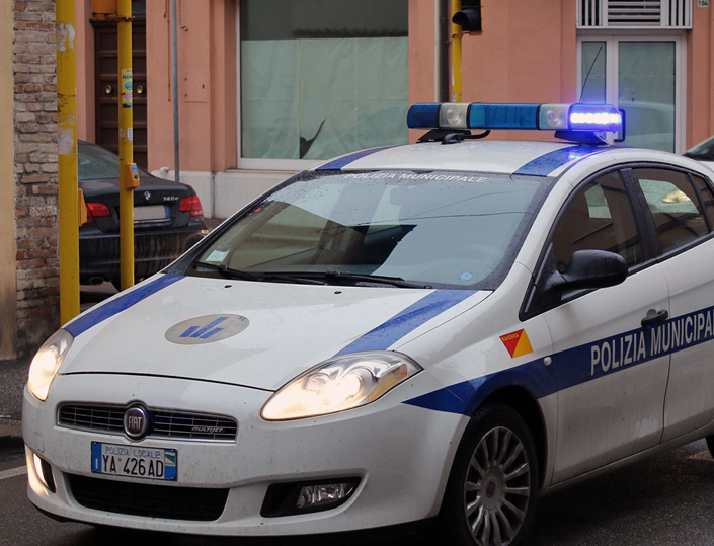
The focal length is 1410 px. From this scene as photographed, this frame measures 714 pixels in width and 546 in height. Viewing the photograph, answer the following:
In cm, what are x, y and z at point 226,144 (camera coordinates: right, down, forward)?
(-197, -194, 2133)

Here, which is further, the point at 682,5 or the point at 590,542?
the point at 682,5

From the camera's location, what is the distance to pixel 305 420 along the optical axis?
4.65m

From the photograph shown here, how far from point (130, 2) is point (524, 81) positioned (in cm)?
1159

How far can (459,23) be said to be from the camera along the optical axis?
50.4 feet

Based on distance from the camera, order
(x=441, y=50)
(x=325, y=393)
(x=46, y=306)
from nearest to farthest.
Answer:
(x=325, y=393) < (x=46, y=306) < (x=441, y=50)

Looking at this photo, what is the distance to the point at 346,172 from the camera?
20.5ft

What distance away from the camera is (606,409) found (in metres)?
5.61

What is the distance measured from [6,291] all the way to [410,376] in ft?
18.6

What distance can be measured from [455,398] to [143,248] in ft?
24.9

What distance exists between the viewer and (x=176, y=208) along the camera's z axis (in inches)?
489

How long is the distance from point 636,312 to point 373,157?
1.42m

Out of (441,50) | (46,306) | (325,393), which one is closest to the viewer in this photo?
(325,393)

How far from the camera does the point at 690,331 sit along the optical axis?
6.07 metres

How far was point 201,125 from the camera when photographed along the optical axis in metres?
21.3

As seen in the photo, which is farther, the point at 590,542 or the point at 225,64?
the point at 225,64

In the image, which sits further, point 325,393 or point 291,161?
point 291,161

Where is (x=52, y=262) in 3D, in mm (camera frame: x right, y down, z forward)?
(-2153, -71, 10060)

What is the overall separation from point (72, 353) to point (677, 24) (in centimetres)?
1642

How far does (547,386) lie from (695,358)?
1154mm

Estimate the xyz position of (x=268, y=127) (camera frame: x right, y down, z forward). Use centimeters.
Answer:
(-134, -221, 2145)

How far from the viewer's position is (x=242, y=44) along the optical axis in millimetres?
21489

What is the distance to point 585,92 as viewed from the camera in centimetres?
2029
